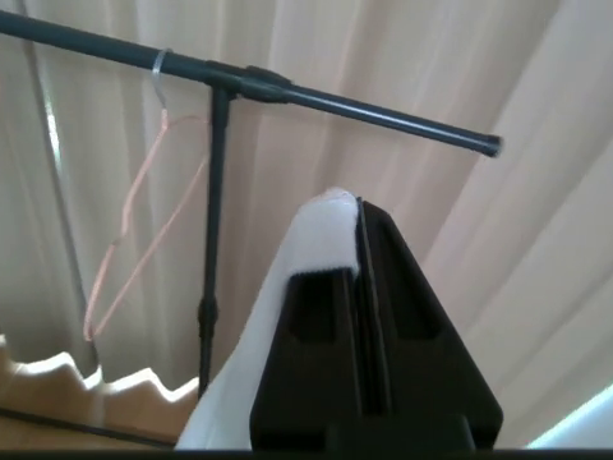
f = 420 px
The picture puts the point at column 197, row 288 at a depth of 43.1 in.
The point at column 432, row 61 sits 24.1 in from the camera.
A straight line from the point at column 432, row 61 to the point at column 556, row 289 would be 22.8 in long.
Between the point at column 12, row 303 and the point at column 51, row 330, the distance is 6.6 in.
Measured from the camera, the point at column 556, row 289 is 34.5 in away.
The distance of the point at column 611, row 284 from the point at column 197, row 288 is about 37.4 in.
